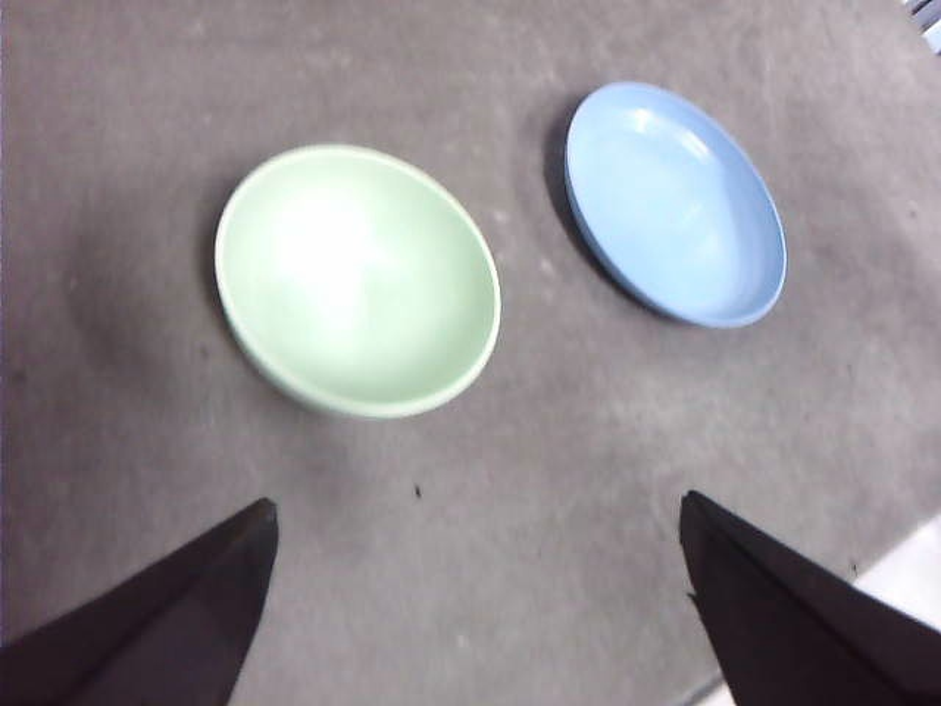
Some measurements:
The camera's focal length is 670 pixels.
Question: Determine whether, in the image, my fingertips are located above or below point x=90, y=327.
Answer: below

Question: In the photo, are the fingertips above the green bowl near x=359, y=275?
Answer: no

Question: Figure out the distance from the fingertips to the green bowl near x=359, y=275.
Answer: 0.259 meters

